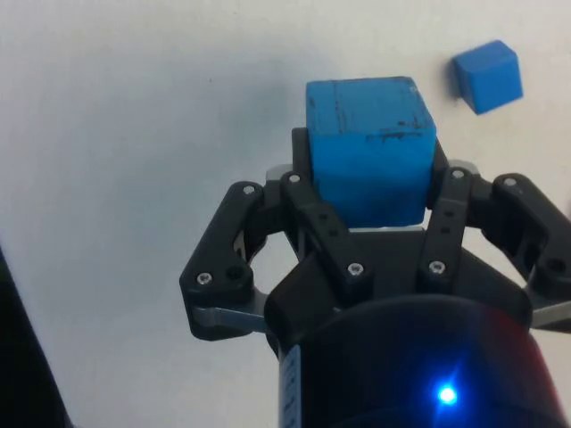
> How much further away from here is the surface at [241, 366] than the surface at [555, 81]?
About 6.4 in.
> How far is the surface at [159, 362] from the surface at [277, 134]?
About 10.2 in.
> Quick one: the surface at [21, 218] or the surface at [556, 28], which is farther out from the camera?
The surface at [21, 218].
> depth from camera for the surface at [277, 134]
About 14.6 in.
